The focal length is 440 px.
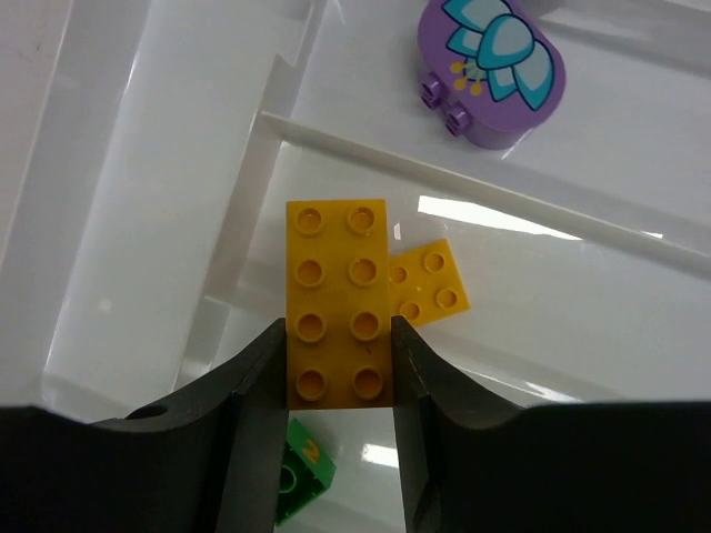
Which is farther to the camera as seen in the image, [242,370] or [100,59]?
[100,59]

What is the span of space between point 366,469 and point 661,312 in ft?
0.506

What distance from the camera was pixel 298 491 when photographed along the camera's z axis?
0.195m

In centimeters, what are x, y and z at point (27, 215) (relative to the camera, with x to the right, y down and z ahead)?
(-14.6, -2.4, 19.2)

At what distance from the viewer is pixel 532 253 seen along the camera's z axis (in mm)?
198

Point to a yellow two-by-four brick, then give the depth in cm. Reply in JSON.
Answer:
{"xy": [337, 277], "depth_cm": 13.2}

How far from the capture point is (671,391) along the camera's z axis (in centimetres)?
19.4

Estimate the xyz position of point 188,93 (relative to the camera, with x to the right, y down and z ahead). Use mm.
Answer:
(-84, -87, 216)

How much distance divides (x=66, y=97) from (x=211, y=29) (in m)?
0.074

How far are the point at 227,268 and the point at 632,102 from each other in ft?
0.632

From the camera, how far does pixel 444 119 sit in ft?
0.651

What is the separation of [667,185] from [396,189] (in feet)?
0.388

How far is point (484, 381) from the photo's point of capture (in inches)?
8.01

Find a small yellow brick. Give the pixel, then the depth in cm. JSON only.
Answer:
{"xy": [428, 281], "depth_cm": 18.4}

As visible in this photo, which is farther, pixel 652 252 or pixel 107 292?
pixel 107 292

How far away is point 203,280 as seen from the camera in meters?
0.182

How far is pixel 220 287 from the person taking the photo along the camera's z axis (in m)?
0.198

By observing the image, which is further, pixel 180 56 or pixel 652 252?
pixel 180 56

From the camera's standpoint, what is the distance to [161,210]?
0.727 ft
